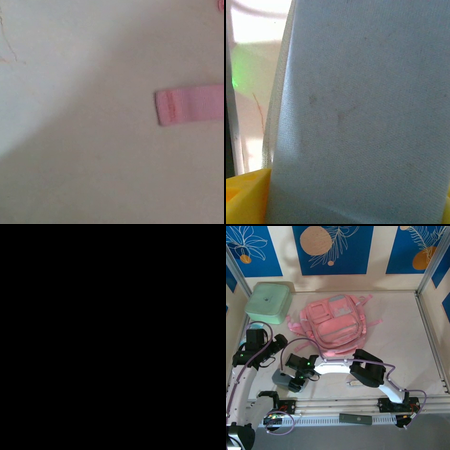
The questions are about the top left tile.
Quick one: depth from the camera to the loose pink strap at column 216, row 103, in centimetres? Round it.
29

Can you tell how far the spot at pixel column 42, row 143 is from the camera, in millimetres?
250

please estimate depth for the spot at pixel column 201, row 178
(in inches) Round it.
11

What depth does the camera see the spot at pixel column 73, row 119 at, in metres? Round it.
0.26

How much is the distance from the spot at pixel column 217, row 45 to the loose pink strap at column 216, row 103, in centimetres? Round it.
5

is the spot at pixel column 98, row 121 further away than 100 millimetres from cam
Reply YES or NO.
YES

